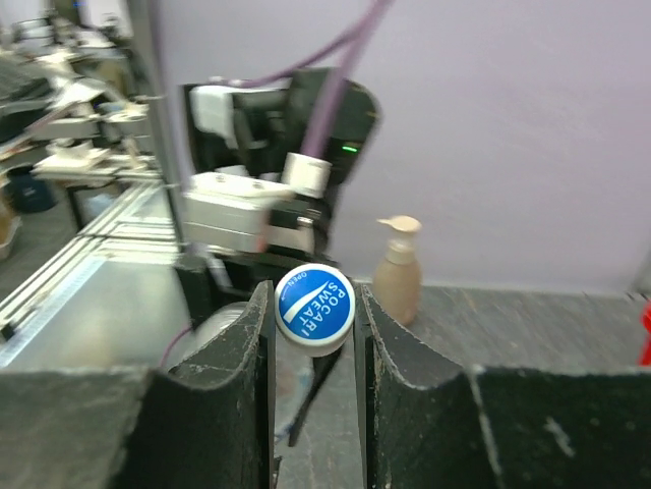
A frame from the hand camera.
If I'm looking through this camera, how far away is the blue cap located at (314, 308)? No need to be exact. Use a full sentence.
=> In camera coordinates, the blue cap located at (314, 308) has a depth of 0.13 m.
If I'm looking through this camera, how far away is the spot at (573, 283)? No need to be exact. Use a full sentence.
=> In camera coordinates, the spot at (573, 283) has a depth of 0.89 m.
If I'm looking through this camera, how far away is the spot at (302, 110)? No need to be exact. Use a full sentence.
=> In camera coordinates, the spot at (302, 110) has a depth of 0.24 m.
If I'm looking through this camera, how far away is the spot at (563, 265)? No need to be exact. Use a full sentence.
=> In camera coordinates, the spot at (563, 265) has a depth of 0.86 m.
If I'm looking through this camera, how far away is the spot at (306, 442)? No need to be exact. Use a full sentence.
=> In camera coordinates, the spot at (306, 442) has a depth of 0.54 m.
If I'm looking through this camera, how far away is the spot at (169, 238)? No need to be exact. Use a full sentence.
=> In camera coordinates, the spot at (169, 238) has a depth of 0.97 m.
